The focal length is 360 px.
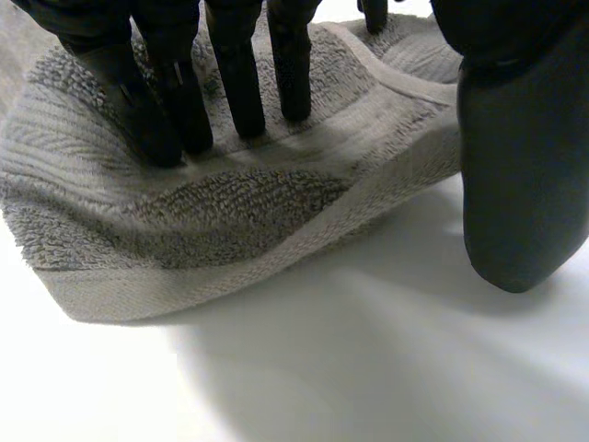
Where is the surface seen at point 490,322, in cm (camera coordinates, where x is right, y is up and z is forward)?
(10.9, -5.5, 20.0)

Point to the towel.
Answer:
[213,207]

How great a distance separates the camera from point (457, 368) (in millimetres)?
185

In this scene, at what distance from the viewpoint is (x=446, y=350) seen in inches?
7.58

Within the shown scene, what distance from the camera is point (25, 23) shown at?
57.8 cm

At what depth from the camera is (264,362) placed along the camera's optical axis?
200 millimetres

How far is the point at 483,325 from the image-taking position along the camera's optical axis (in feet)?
0.653

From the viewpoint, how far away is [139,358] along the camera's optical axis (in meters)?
0.210

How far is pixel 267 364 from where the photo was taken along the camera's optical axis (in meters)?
0.199

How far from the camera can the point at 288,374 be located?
19.4 centimetres
